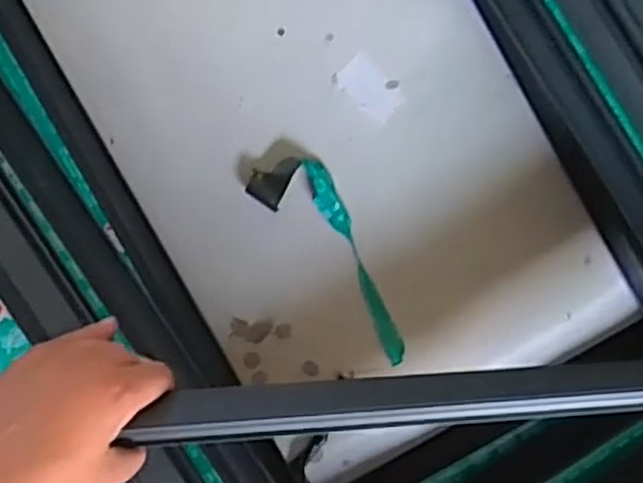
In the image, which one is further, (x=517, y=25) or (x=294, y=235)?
(x=294, y=235)

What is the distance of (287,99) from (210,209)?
156 mm

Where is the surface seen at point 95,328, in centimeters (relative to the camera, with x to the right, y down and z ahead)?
(-13.8, 5.4, 46.5)

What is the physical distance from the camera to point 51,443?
36.1cm

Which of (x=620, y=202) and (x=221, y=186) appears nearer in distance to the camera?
(x=620, y=202)

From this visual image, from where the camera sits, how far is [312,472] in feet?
2.859

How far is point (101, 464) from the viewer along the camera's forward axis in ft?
1.286

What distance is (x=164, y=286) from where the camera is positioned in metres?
0.804

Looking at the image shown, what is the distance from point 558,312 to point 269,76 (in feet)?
1.444

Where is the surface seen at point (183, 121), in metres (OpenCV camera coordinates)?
(-0.160, -0.139, 0.878)

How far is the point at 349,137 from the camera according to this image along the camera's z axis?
871mm

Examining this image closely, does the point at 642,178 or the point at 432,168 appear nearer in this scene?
the point at 642,178

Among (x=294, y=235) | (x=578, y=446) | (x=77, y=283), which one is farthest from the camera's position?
(x=294, y=235)

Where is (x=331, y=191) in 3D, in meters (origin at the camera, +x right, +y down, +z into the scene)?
(0.012, -0.058, 0.860)

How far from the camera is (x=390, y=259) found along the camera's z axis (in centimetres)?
88.0

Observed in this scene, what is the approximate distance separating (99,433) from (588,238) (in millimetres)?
648

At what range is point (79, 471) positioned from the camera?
1.234 ft

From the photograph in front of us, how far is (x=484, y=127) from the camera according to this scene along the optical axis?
2.816 feet

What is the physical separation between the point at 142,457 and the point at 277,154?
49.4 cm

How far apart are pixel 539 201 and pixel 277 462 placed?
1.394ft

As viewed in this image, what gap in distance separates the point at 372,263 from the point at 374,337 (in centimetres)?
8.7

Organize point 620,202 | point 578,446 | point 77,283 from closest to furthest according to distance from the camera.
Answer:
point 77,283, point 578,446, point 620,202

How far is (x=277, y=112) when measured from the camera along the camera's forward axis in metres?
0.875
